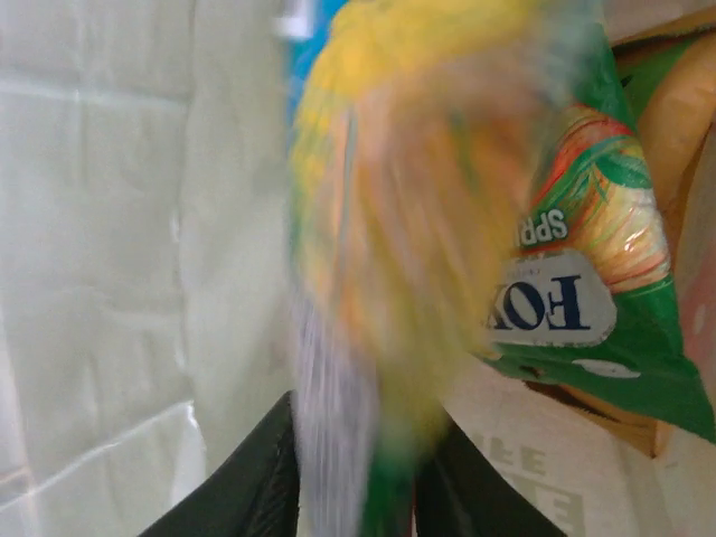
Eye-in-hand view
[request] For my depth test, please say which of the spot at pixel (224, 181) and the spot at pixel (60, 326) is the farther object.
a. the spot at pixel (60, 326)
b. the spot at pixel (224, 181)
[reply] b.
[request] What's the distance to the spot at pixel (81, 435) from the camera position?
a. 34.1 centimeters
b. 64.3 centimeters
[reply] a.
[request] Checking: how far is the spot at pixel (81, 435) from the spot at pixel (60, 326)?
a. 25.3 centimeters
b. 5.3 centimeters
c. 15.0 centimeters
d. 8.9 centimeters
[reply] d.
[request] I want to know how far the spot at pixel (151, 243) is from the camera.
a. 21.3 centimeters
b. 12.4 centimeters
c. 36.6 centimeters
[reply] c.
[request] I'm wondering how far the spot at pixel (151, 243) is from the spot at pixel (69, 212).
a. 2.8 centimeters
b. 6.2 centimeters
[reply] b.
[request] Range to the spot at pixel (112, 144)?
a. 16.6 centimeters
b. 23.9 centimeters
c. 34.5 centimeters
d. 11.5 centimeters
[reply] c.
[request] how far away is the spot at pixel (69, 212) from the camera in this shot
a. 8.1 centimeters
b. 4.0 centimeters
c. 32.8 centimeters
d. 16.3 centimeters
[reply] c.
